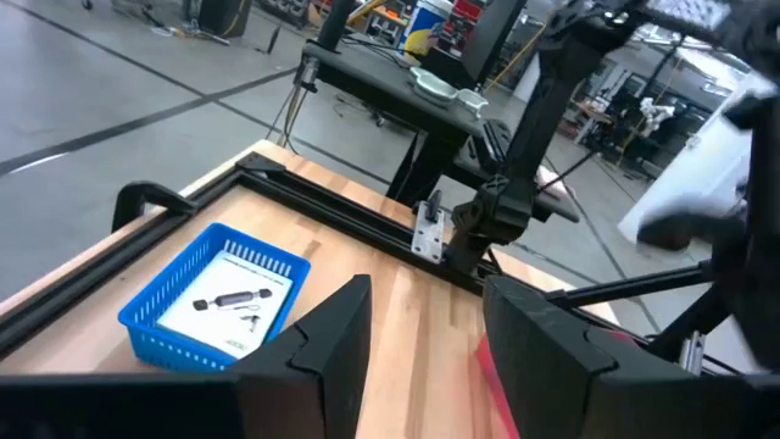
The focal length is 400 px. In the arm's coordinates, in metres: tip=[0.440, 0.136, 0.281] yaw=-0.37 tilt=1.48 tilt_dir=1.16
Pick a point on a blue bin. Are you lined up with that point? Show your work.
Blue bin: at (163, 348)
Where the gripper would land if lowered straight down: below the image
Gap right in the image ≈ -0.116 m
Gap up in the image ≈ 0.146 m
Image right, in the arm's axes = (cos(yaw), sin(yaw)) = (cos(-0.37), sin(-0.37)) = (0.932, -0.362)
Image up, in the arm's axes = (-sin(yaw), cos(yaw)) = (0.362, 0.932)
Move = gap right × image right + gap up × image up = -0.116 × (0.932, -0.362) + 0.146 × (0.362, 0.932) = (-0.055, 0.178) m
Target = tip + move = (0.440, 0.136) + (-0.055, 0.178) = (0.385, 0.314) m
Distance to move = √((-0.055)² + 0.178²) = 0.186 m
Lined up (within 0.02 m)? 0.186 ≥ 0.02, so no
